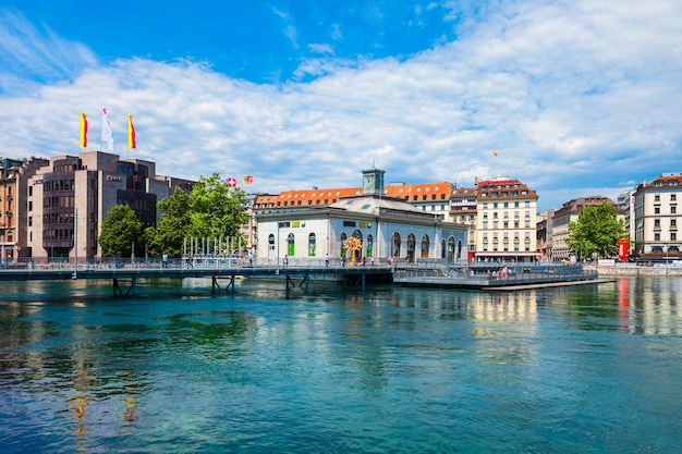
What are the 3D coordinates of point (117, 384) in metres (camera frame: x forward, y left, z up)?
(23.59, 8.67, -6.12)

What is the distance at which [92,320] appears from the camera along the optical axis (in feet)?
136

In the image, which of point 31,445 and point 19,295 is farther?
point 19,295

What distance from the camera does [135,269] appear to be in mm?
57500

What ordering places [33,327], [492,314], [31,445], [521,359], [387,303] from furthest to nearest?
[387,303] → [492,314] → [33,327] → [521,359] → [31,445]

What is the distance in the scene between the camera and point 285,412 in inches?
806

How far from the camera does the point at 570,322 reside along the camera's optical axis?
4284cm

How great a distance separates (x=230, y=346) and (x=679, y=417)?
821 inches

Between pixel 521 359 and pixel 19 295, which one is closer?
pixel 521 359

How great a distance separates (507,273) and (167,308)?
4559 cm

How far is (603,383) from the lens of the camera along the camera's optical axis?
24.2 meters

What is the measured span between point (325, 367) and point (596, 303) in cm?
4155

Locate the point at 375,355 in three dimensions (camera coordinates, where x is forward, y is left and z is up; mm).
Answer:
(29594, -1667, -6245)

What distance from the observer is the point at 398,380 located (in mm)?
24406

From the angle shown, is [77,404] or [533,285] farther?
[533,285]

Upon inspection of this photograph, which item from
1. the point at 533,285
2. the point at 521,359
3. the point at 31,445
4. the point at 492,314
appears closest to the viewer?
the point at 31,445

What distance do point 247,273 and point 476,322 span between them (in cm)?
2991

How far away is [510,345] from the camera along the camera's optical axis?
108 ft

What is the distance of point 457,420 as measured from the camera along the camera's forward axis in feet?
64.3

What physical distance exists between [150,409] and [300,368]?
7868mm

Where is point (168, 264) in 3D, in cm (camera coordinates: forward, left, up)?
(6025, 1708, -366)

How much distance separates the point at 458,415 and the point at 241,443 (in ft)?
23.6

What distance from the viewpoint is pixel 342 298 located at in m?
62.3
